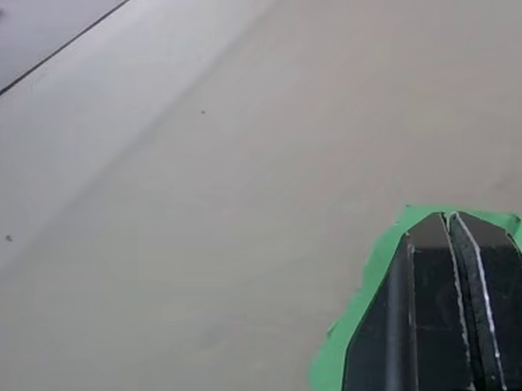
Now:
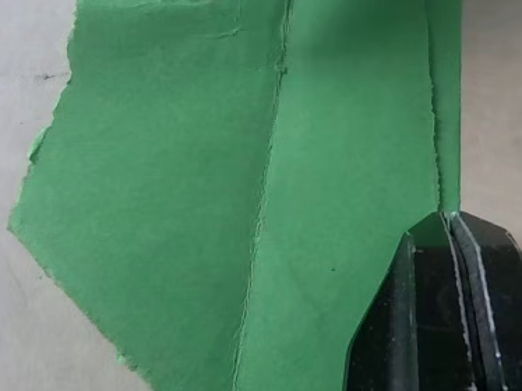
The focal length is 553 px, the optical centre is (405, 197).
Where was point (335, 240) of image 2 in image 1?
out of view
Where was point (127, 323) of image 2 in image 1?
out of view
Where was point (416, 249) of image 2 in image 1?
on the gripper
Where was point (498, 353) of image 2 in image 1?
on the gripper
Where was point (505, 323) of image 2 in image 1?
on the gripper
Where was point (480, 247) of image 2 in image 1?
on the gripper
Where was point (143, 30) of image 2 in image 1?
out of view
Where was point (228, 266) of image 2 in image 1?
out of view
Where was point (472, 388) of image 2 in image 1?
on the gripper
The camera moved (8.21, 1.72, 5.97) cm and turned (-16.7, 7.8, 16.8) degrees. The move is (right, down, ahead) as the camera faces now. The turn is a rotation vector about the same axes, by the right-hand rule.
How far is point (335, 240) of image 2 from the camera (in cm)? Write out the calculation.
In image 1: out of view, so can't triangulate
Estimated depth ~ 9.9 cm
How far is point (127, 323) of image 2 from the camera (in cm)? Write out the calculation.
In image 1: out of view, so can't triangulate
Estimated depth ~ 9.0 cm
